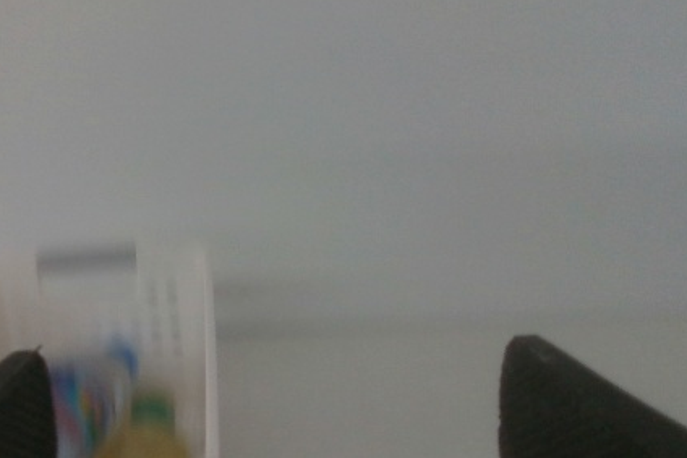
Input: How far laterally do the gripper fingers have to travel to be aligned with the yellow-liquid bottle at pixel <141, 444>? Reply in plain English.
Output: Compared with the fingertips, the yellow-liquid bottle at pixel <141, 444> sits off to the side by 3.1 inches left.
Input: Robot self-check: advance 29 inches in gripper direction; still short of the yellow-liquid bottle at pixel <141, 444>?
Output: No
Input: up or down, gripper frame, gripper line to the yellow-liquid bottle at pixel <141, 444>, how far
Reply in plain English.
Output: To bring the jaws onto the yellow-liquid bottle at pixel <141, 444> vertically in the wrist view, the gripper should travel 9.7 inches down.
